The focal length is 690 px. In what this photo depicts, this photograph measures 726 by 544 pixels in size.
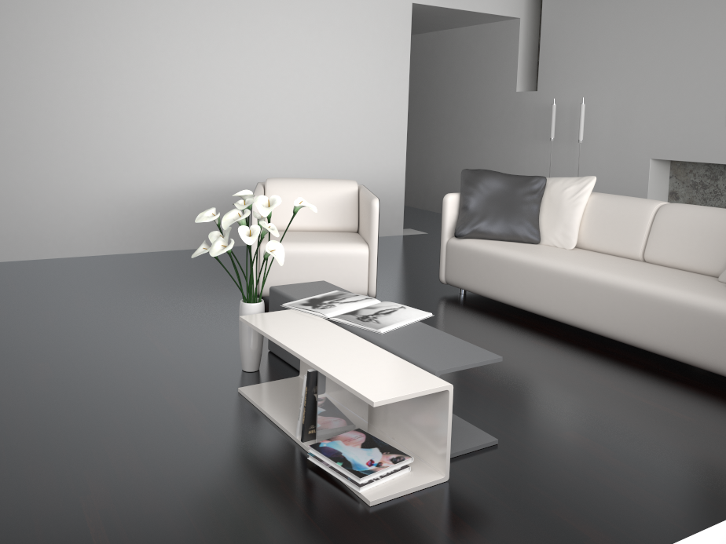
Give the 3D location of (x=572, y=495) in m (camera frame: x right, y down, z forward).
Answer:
(0.64, 0.67, 2.21)

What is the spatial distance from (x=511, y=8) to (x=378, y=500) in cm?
616

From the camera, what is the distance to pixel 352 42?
615 centimetres

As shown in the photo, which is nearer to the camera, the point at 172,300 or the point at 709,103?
the point at 172,300

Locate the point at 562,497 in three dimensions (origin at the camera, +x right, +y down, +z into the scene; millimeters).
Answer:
(603, 676, 2202)

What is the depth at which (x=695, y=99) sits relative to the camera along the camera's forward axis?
5532mm

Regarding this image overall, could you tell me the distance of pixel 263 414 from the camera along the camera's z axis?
2.70 metres

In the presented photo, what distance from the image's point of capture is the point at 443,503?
2.14 metres

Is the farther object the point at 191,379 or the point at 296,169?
the point at 296,169

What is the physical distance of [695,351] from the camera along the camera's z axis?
3.17 m

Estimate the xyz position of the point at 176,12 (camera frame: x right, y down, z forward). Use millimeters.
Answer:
(-1490, -2064, 5299)

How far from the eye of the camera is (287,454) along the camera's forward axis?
240 centimetres

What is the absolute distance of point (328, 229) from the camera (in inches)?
183

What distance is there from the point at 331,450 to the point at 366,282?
1921 millimetres

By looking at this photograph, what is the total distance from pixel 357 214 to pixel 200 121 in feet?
5.94

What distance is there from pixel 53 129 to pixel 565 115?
4652 millimetres

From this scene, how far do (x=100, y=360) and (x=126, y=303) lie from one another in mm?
979

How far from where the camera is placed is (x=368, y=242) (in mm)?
4195

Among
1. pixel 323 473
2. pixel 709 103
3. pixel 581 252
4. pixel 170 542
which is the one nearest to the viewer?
pixel 170 542

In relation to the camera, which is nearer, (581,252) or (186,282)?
(581,252)

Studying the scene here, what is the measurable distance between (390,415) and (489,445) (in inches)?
14.2

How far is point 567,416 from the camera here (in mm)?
2779

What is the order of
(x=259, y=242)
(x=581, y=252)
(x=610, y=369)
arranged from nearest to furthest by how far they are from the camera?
(x=259, y=242), (x=610, y=369), (x=581, y=252)
